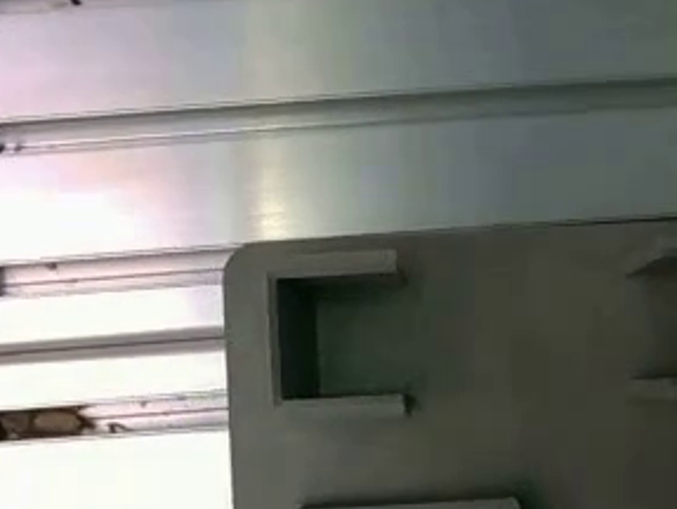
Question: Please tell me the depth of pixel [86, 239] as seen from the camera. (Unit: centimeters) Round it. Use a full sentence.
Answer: From where the picture was taken, pixel [86, 239] is about 27 cm away.

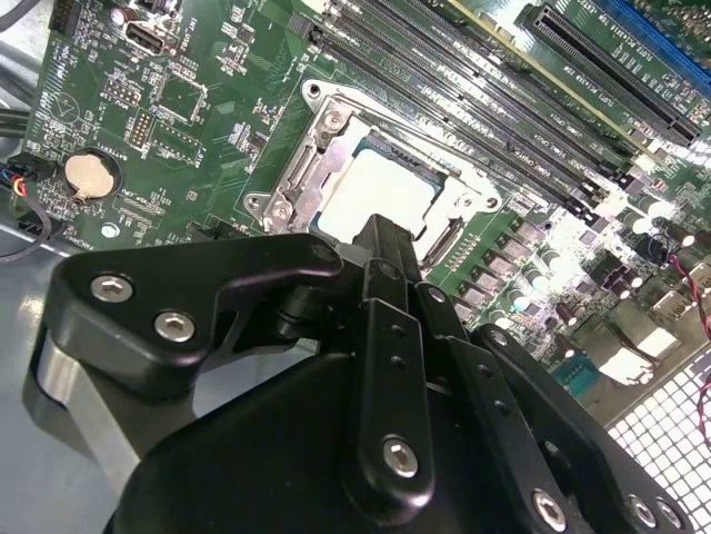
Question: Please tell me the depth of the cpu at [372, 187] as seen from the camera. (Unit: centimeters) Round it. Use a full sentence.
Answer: From where the picture was taken, the cpu at [372, 187] is about 19 cm away.

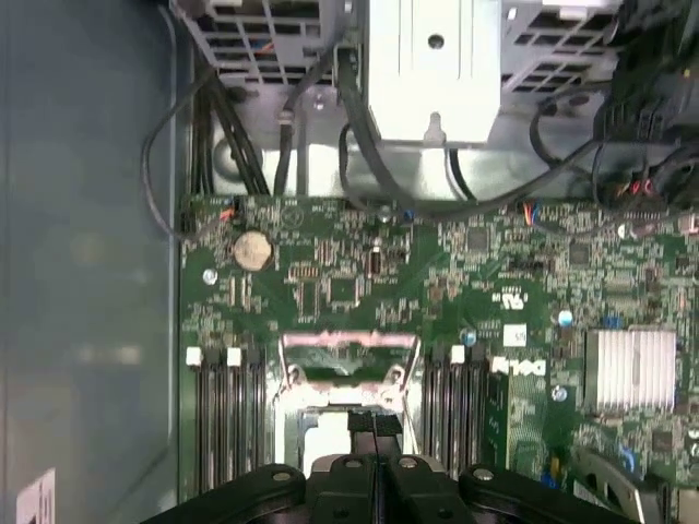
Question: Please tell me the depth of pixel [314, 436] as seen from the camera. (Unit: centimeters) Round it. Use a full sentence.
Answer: From where the picture was taken, pixel [314, 436] is about 23 cm away.

